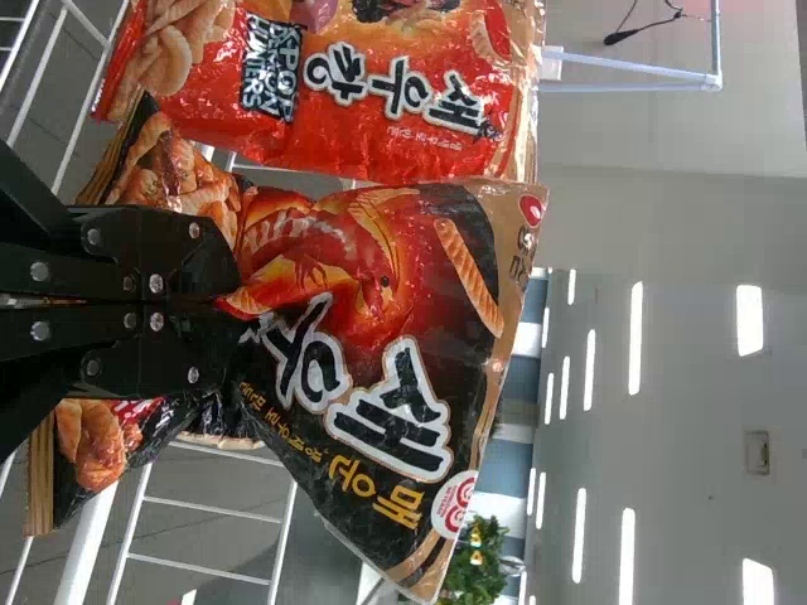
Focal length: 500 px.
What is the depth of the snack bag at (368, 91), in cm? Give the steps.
Real size ≈ 20.5 cm
Opposite edges: (102, 91), (534, 91)
Size in the image = 534 − 102 = 432 px
Depth = focal length × real size / size in the image = 500 × 20.5 / 432 = 23.7 cm
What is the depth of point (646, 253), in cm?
171.5
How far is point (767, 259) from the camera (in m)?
1.637
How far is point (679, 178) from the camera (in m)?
1.316
